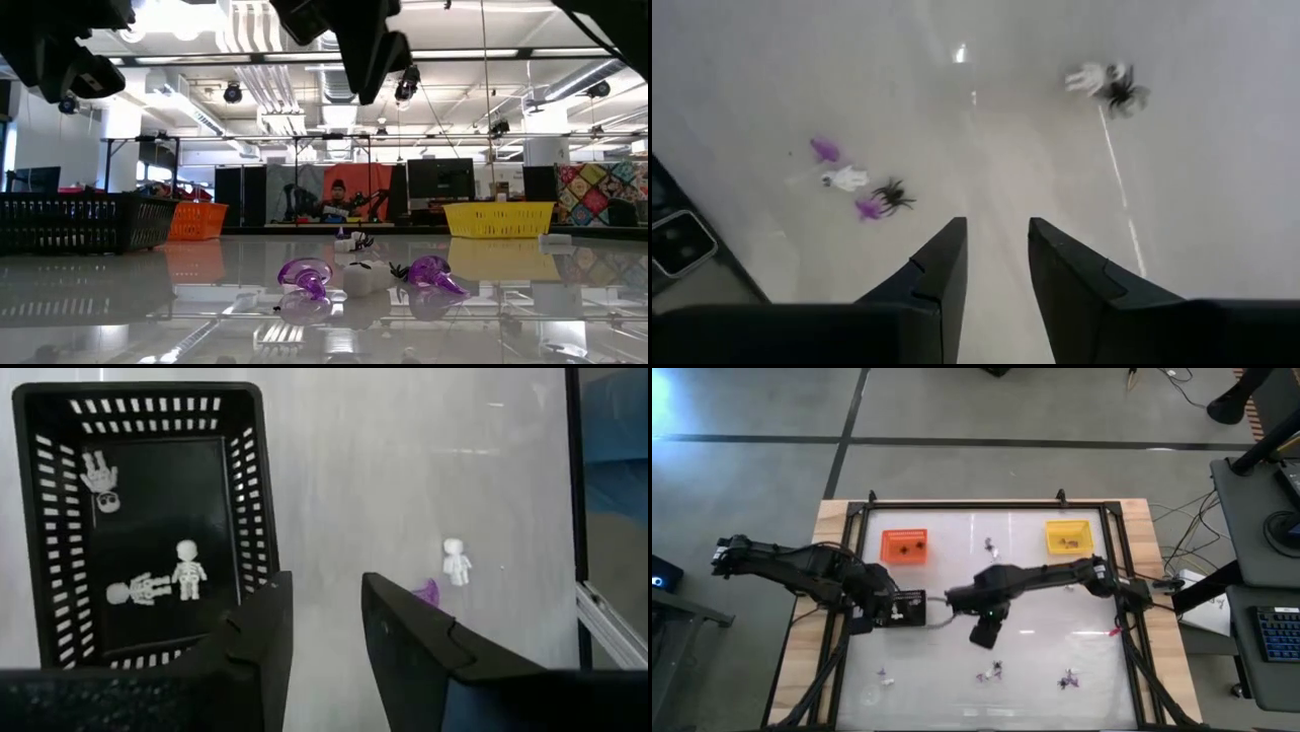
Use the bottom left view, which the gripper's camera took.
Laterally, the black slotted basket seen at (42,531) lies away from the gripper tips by 4.9 inches to the left.
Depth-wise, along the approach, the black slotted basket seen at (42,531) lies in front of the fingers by 2.5 inches.
